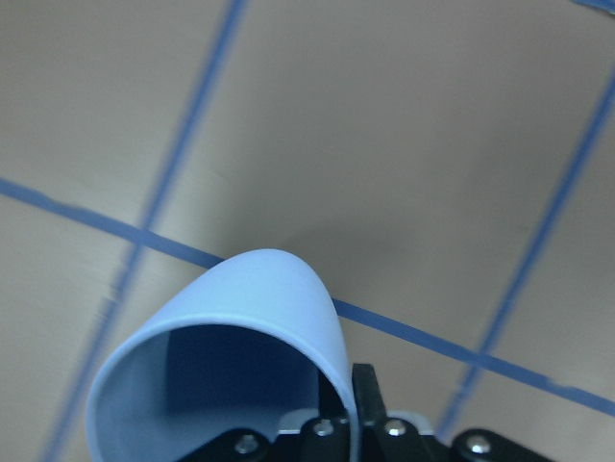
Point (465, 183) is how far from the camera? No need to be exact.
285 millimeters

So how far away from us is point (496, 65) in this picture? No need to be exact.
277 millimeters

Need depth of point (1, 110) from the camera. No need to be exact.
280 millimeters

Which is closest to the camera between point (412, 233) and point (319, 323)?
point (319, 323)

